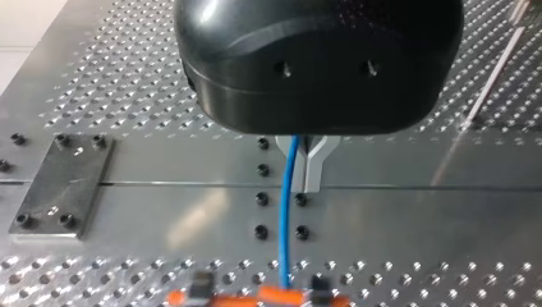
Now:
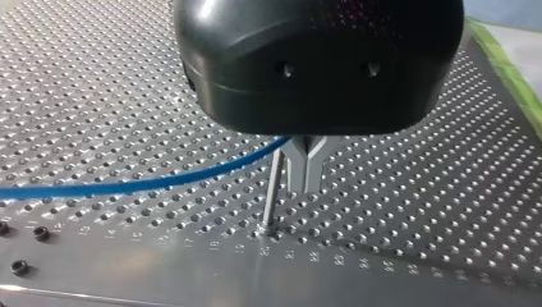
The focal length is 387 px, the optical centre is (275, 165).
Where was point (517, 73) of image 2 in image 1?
out of view
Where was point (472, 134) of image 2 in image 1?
out of view
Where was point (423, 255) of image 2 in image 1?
out of view
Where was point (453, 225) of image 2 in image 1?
out of view
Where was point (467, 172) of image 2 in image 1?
out of view
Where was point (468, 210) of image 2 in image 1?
out of view
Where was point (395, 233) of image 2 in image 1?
out of view
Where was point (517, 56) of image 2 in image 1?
out of view
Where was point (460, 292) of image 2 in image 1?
out of view
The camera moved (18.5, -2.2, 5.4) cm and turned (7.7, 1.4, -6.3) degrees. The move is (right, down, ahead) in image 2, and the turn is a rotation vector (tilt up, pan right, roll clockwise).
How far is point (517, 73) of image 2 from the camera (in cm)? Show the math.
Same point in image 1: out of view, so can't triangulate
Depth by eye ≈ 62.4 cm
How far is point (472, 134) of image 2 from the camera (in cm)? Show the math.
Same point in image 1: out of view, so can't triangulate
Depth by eye ≈ 47.5 cm
